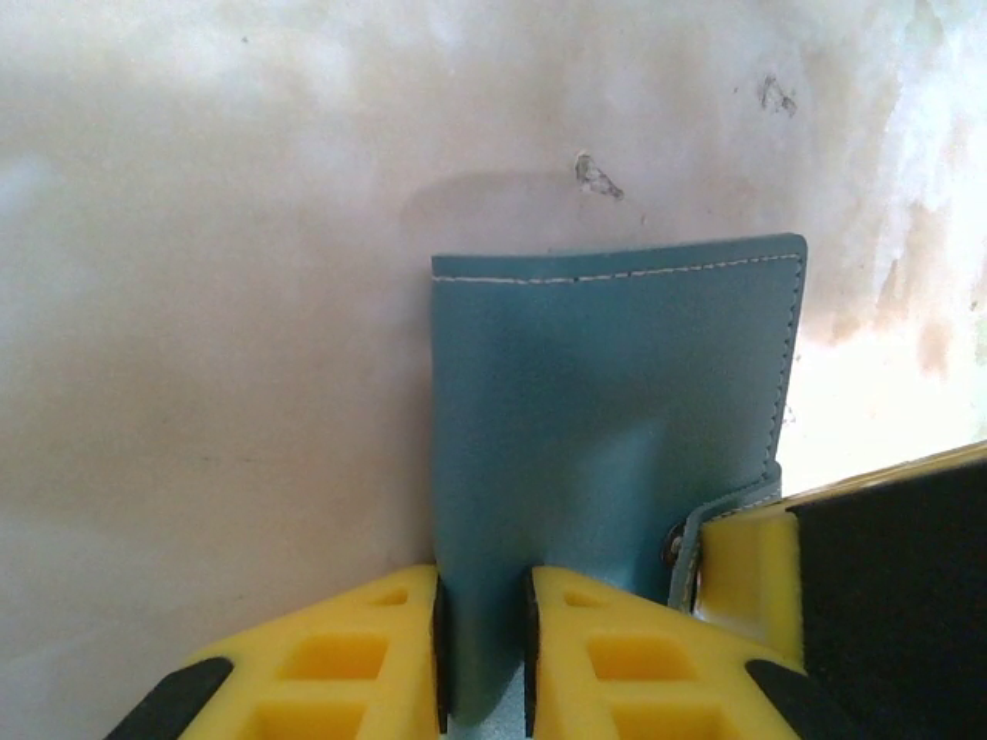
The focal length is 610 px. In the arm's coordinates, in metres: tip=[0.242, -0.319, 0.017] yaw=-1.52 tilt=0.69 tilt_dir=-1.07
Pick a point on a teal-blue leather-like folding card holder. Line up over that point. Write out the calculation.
Teal-blue leather-like folding card holder: pixel (608, 386)
Going straight down, the gripper lands at: (488, 596)
Error right in the picture ≈ 0.013 m
Error up in the picture ≈ 0.034 m
Picture right, in the arm's axes = (cos(yaw), sin(yaw)) = (cos(-1.52), sin(-1.52)) = (0.051, -0.999)
Picture up, in the arm's axes = (-sin(yaw), cos(yaw)) = (0.999, 0.051)
Move = error right × picture right + error up × picture up = 0.013 × (0.051, -0.999) + 0.034 × (0.999, 0.051) = (0.035, -0.011) m
Target = tip + move = (0.242, -0.319) + (0.035, -0.011) = (0.277, -0.330) m
Distance to move = √(0.035² + (-0.011)²) = 0.037 m
Lined up already (within 0.02 m)? 0.037 ≥ 0.02, so no
